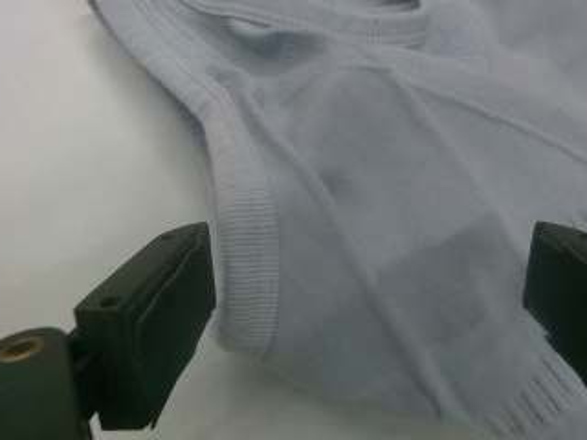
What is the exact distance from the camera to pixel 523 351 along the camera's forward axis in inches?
4.82

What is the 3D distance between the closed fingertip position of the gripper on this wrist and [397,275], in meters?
0.016

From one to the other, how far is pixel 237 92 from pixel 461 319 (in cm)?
10.8

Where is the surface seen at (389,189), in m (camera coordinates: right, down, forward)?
(0.032, -0.010, 0.131)

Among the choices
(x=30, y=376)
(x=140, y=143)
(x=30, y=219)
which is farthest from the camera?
(x=140, y=143)

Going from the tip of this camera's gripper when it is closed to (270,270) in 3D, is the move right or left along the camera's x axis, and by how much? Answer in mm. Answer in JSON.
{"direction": "left", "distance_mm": 26}

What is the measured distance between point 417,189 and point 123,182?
0.112 meters

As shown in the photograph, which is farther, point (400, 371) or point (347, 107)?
point (347, 107)

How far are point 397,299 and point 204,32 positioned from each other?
134 mm

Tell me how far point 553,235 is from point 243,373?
0.101 meters

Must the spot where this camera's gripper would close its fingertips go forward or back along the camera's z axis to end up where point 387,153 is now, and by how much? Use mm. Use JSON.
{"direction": "forward", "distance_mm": 24}

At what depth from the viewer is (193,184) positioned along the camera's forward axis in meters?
0.165

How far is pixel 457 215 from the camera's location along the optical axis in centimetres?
12.8

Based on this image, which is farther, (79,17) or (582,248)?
(79,17)

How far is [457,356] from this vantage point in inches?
4.64

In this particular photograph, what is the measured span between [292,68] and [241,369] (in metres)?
0.117

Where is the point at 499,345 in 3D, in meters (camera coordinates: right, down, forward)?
(0.066, 0.040, 0.122)

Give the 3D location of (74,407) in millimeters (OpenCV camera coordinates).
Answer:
(-28, 24, 53)

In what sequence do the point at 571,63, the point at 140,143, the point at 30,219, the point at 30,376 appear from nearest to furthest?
the point at 30,376 → the point at 30,219 → the point at 140,143 → the point at 571,63

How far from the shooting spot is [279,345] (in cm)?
10.4

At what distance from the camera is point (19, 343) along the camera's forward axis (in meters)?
0.067

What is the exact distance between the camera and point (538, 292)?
0.267 feet

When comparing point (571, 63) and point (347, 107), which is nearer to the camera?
point (347, 107)

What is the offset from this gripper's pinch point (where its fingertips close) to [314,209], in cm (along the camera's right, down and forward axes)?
(-1.4, -1.0, 0.0)

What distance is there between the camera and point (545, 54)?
19.2 centimetres

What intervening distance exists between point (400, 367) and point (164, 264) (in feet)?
0.236

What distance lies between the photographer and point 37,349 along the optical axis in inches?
2.54
